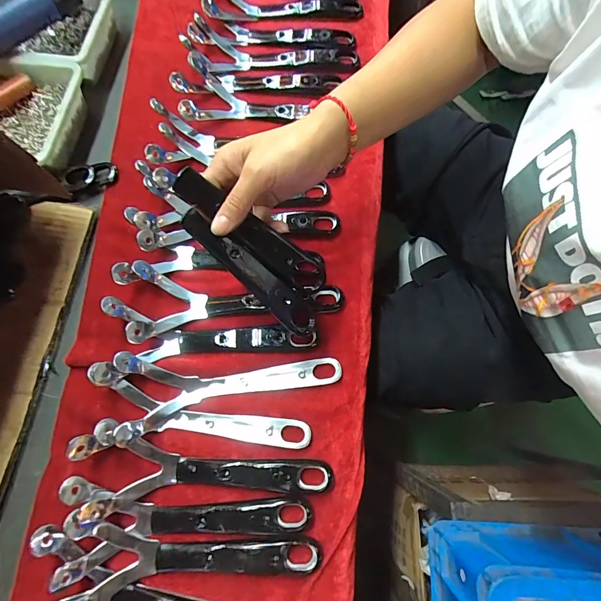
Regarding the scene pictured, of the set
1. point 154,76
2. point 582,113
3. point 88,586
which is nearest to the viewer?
point 582,113

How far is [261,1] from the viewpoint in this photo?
20.84 inches

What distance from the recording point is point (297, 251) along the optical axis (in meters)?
0.308

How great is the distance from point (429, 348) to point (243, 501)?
0.919ft

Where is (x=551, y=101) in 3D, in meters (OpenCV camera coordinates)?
(0.168, -0.133, 0.240)

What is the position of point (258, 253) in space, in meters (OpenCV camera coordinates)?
(-0.036, -0.040, 0.300)

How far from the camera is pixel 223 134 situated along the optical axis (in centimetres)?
46.0

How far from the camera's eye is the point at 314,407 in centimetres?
36.2

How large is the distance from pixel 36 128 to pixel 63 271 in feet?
0.653

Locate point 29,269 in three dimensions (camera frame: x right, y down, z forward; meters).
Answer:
(-0.313, -0.035, 0.406)

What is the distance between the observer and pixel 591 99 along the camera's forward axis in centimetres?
20.9

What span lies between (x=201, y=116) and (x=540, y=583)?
1.908 feet

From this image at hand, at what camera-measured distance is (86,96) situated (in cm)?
48.8

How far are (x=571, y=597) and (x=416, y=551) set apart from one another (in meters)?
0.333

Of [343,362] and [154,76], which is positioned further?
[154,76]

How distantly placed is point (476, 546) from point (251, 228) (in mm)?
398

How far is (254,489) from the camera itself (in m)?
0.337

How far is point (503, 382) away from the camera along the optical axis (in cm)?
44.1

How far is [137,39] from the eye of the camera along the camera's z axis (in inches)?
19.98

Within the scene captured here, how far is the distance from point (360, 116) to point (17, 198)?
40.4 centimetres

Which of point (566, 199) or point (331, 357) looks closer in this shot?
point (566, 199)

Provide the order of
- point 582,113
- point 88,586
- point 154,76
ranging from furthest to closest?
point 154,76
point 88,586
point 582,113

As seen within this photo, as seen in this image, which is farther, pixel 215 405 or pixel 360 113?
pixel 215 405
